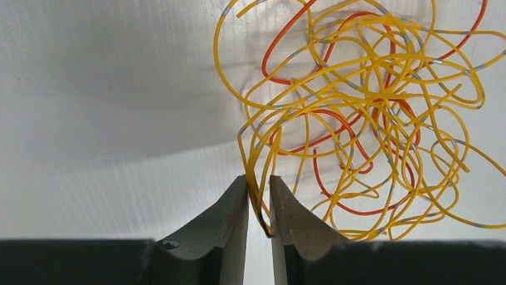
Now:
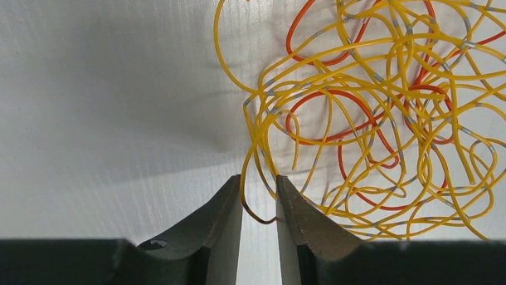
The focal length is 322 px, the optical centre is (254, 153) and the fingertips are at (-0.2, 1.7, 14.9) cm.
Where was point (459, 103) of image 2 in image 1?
[421, 112]
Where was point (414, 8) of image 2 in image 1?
[375, 32]
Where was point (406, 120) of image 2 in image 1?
[374, 132]
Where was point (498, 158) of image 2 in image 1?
[458, 153]
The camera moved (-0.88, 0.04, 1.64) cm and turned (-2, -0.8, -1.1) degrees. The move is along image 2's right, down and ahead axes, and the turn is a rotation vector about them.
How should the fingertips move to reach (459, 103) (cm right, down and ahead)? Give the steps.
Same point in image 1: (421, 112)
Lens distortion: too large to triangulate
Depth by eye ≈ 16.9 cm
Right of the camera ≈ 11.2 cm
Down from the camera ≈ -2.7 cm
Offset = (right, down, depth) - fingertips = (11.2, -2.7, 16.9) - (-0.2, 1.7, 14.9) = (11.4, -4.4, 2.0) cm
Between the fingers? no
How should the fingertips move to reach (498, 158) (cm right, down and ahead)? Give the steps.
Same point in image 1: (458, 153)
Lens distortion: too large to triangulate
Depth by eye ≈ 20.0 cm
Right of the camera ≈ 15.8 cm
Down from the camera ≈ 0.2 cm
Offset = (right, down, depth) - fingertips = (15.8, 0.2, 20.0) - (-0.2, 1.7, 14.9) = (16.0, -1.5, 5.1) cm
Between the fingers? no
